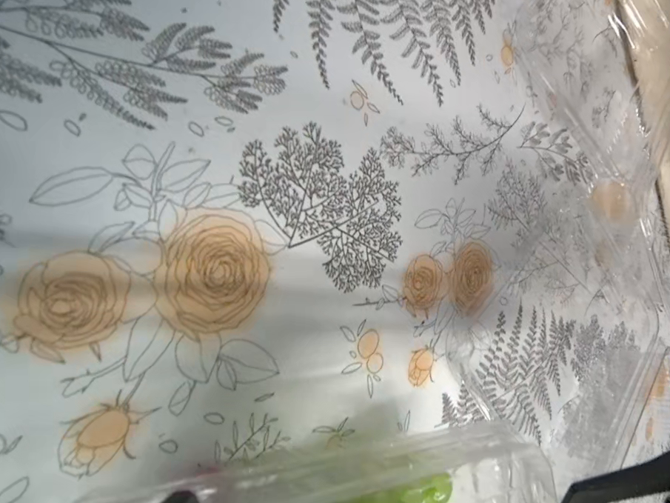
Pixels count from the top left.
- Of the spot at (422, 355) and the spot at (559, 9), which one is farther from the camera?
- the spot at (559, 9)
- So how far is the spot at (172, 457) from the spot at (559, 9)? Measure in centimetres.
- approx. 33.4 cm
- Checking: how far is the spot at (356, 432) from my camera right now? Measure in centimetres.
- approx. 23.1 cm
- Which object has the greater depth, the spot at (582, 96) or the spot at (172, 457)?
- the spot at (582, 96)
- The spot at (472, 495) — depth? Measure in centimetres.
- approx. 28.7 cm
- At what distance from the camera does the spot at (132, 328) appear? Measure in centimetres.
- approx. 17.4 cm
